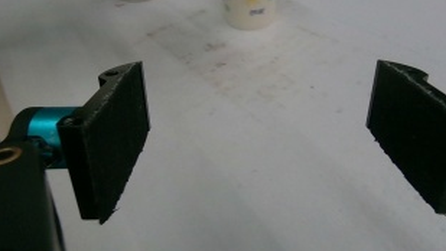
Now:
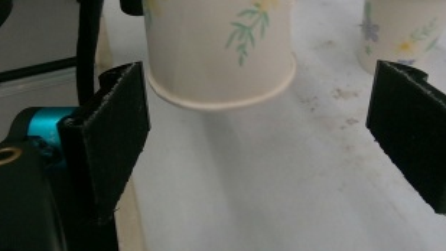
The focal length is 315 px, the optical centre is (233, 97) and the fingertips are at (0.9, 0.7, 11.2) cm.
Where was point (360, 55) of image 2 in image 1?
[224, 15]
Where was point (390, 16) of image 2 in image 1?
out of view
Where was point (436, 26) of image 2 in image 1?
out of view
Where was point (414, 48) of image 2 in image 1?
out of view
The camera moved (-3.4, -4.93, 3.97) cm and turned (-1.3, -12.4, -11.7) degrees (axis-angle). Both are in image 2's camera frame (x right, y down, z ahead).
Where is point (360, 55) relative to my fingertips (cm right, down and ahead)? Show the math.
Same point in image 1: (224, 15)
Lens distortion: small
Corrected for the turn = (224, 15) rotated by (1.3, 12.4, 11.7) degrees = (311, 12)
Parallax in x = 311 - 360 = -49 px
Pixels from centre = 311 - 233 = 78 px
Depth = (focal length · move right - pixels from centre · move ahead) / parallax = (315 · (-3.4) - 78 · 3.97) / (-49) = (-1071 - 309.66) / (-49) = -1380.66 / (-49) = 28.2 cm
Right of the camera = (x - centre x) · depth / focal length = (360 - 233) · 28.2 / 315 = 11.4 cm
Down from the camera = (y - centre y) · depth / focal length = (55 - 97) · 28.2 / 315 = -3.8 cm
From the fingertips = (right, down, depth) - fingertips = (11.4, -3.8, 28.2) - (0.9, 0.7, 11.2) = (10.5, -4.5, 17.0) cm
Between the fingers? no
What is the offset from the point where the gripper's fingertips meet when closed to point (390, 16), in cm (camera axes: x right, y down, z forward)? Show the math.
Same point in image 1: out of view, so can't triangulate
Estimated depth ≈ 23.1 cm
Right of the camera = (x - centre x) · depth / focal length = (390 - 233) · 23.1 / 315 = 11.5 cm
Down from the camera = (y - centre y) · depth / focal length = (16 - 97) · 23.1 / 315 = -5.9 cm
From the fingertips = (right, down, depth) - fingertips = (11.5, -5.9, 23.1) - (0.9, 0.7, 11.2) = (10.6, -6.6, 11.9) cm
Between the fingers? no
